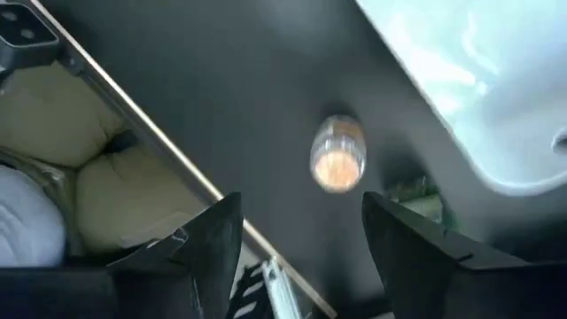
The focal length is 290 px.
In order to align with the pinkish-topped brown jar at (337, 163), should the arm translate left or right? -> right
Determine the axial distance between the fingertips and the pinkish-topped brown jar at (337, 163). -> 3.2 in
